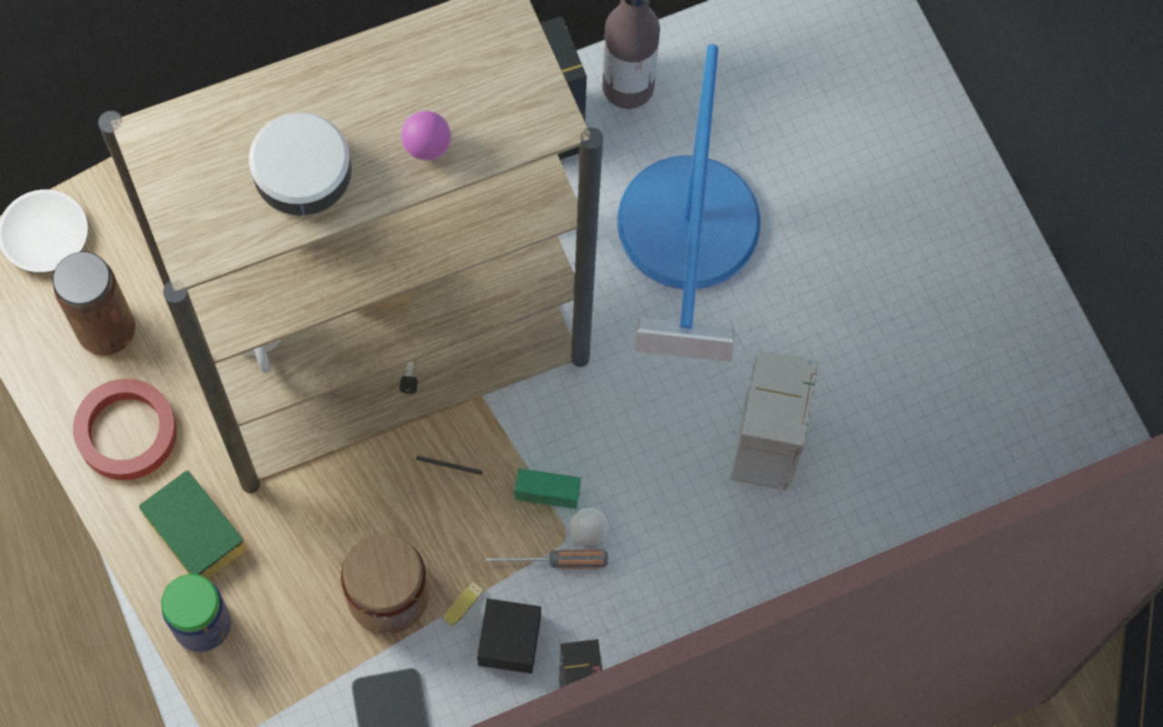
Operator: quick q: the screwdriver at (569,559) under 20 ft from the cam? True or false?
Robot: True.
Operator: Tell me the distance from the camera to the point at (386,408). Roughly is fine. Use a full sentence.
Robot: The point at (386,408) sits 8 ft from the camera.
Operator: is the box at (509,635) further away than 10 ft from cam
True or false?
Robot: False.
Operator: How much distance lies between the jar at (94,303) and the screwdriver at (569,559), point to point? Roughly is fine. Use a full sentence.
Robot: The actual distance between the jar at (94,303) and the screwdriver at (569,559) is close to 2 ft.
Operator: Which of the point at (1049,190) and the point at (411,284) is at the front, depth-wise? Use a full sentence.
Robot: Of the point at (1049,190) and the point at (411,284), the lower depth value goes to the point at (411,284).
